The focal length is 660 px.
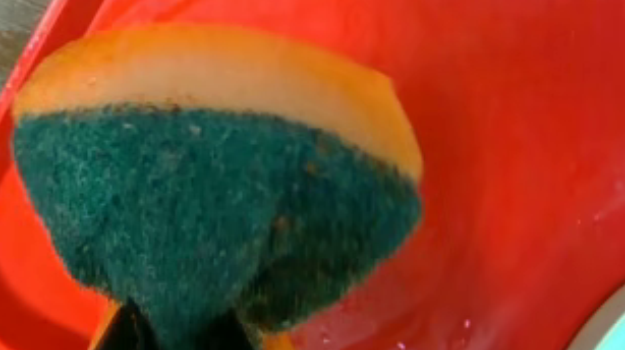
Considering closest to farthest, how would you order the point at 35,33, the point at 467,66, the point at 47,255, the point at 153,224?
the point at 153,224 → the point at 35,33 → the point at 47,255 → the point at 467,66

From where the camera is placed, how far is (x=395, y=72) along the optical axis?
0.241 metres

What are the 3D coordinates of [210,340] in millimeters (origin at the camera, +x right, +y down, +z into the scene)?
(-12, 19, 79)

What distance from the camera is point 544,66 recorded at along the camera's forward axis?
0.845 feet

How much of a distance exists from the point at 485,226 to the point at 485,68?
0.194 ft

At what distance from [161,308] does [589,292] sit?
9.53 inches

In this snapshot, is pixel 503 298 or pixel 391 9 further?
pixel 503 298

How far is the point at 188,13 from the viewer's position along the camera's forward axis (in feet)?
0.706

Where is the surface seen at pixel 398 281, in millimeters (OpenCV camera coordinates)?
(30, 39, 260)

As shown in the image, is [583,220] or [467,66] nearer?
[467,66]

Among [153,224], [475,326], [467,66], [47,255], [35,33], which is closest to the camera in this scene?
[153,224]

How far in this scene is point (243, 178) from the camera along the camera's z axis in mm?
78

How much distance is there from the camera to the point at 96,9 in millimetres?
204

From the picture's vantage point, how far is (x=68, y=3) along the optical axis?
0.621ft

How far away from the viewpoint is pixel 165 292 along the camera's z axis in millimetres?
76

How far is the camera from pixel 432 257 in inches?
10.32

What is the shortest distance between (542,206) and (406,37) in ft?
0.276

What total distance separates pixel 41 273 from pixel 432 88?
15.3 cm

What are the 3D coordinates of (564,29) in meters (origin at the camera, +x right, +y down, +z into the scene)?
(0.089, -0.053, 0.257)

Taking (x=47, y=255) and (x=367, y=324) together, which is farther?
(x=367, y=324)

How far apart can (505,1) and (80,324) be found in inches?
7.46

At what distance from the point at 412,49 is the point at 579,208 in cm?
9.1

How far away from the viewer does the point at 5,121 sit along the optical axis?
0.193 meters
